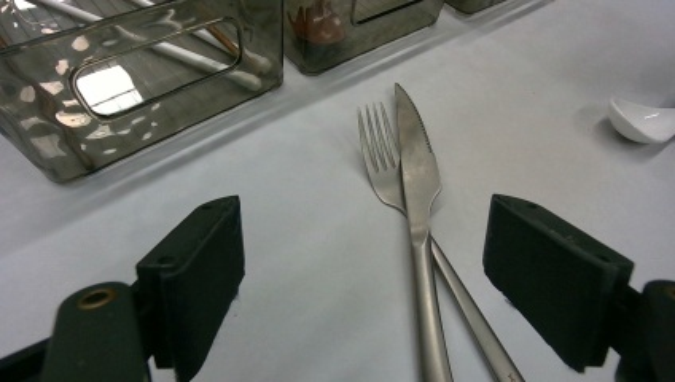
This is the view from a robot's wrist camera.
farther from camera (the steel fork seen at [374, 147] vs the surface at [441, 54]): the surface at [441, 54]
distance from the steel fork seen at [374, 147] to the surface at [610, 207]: 15.5 cm
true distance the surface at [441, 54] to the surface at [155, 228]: 25.1 cm
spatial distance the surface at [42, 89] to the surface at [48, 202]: 6.4 cm
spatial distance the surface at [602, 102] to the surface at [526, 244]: 27.3 cm
